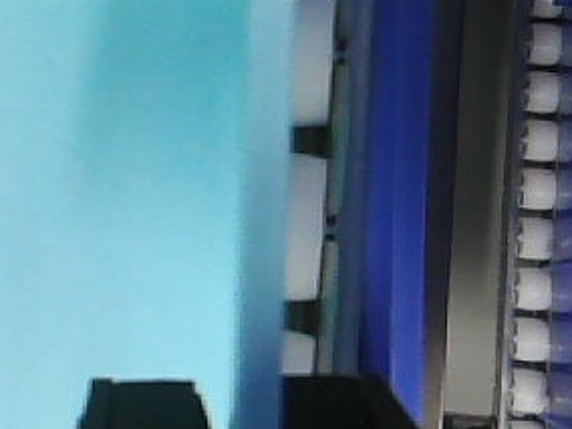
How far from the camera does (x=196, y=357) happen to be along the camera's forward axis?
0.22 metres

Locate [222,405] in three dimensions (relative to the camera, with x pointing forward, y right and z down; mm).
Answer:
(226, -14, 43)

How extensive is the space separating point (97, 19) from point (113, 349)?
2.84 inches

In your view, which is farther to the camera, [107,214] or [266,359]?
[107,214]

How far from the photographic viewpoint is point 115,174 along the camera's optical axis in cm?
21.9

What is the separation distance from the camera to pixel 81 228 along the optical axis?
21.5 cm

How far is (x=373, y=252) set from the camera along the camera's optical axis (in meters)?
0.23

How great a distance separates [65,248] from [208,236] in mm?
34

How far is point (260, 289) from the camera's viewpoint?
96 mm

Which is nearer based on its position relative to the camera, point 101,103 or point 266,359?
point 266,359

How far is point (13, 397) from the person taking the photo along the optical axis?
212 mm

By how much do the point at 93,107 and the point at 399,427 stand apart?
136 mm

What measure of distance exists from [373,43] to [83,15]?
66mm

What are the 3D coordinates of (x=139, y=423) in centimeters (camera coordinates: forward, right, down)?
(9.9, -1.5, 2.1)

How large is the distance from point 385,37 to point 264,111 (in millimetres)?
132

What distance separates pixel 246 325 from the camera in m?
0.10

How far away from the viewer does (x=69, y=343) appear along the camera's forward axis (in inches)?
8.38

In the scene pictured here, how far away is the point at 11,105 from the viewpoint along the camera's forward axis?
8.33 inches

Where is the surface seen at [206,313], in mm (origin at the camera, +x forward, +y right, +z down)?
(227, -18, 22)
